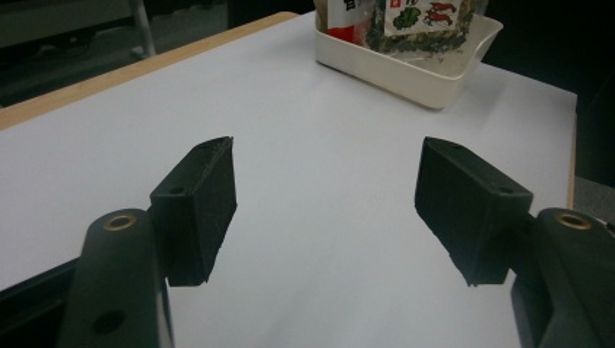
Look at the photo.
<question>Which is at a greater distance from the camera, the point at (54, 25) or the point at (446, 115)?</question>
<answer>point at (54, 25)</answer>
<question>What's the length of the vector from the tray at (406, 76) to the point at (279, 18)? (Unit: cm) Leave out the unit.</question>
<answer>39.0</answer>
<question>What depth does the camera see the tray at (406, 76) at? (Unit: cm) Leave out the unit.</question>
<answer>41.1</answer>
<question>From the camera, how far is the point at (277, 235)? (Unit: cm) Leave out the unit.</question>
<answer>25.8</answer>
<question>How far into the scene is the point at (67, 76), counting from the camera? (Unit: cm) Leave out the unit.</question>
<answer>160.1</answer>
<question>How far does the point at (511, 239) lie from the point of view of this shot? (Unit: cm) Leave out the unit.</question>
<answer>7.8</answer>
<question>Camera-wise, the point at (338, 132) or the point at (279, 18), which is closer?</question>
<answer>point at (338, 132)</answer>
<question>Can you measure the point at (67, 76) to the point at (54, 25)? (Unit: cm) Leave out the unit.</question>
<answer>28.0</answer>
